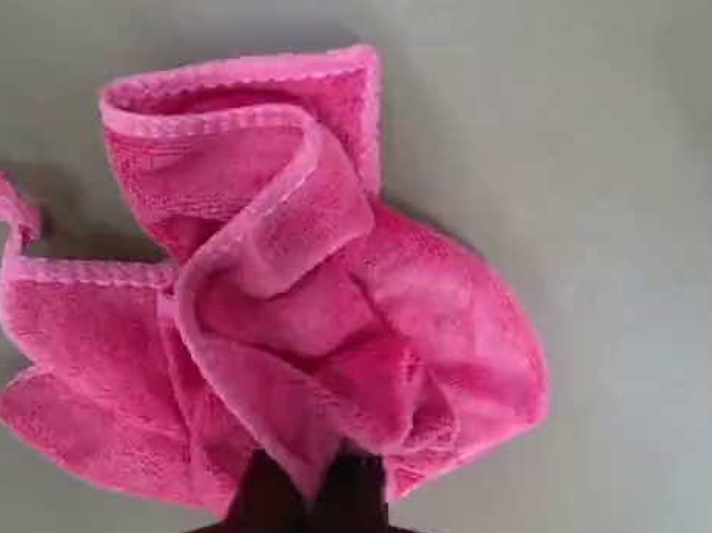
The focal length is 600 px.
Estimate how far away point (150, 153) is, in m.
0.136
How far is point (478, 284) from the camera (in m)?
0.167
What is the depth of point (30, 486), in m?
0.203
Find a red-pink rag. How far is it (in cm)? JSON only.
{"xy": [308, 319], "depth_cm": 15.5}
